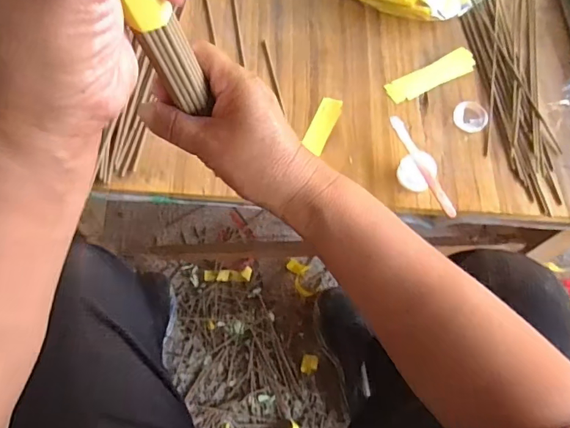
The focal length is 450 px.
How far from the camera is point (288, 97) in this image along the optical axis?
1.684 feet

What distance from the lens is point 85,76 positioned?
17.4 centimetres

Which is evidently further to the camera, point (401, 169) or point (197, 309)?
point (197, 309)

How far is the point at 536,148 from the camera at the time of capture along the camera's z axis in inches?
19.74

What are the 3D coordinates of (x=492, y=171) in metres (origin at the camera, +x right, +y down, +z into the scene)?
(0.230, -0.048, 0.494)

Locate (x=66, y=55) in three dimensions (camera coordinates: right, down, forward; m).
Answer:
(-0.080, -0.058, 0.165)

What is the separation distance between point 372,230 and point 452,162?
282 mm

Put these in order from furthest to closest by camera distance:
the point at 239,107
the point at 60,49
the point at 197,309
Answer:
1. the point at 197,309
2. the point at 239,107
3. the point at 60,49

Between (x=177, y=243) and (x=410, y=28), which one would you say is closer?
(x=410, y=28)

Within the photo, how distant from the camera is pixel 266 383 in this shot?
79.7cm

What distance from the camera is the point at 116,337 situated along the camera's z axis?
412 millimetres

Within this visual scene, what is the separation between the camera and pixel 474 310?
0.815ft

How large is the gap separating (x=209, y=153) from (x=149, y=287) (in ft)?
1.908

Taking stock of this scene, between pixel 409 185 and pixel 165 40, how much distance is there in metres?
0.324

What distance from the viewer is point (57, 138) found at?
18.8cm

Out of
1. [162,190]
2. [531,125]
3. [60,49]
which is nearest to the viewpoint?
[60,49]

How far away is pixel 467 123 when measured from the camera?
1.686ft

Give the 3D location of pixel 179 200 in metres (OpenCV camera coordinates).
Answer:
(-0.106, -0.015, 0.461)

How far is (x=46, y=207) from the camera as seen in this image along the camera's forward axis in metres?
0.208

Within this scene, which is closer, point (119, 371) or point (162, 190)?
point (119, 371)

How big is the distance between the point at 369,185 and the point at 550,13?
1.249ft

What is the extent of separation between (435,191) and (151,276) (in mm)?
535

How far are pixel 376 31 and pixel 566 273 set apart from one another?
2.171ft
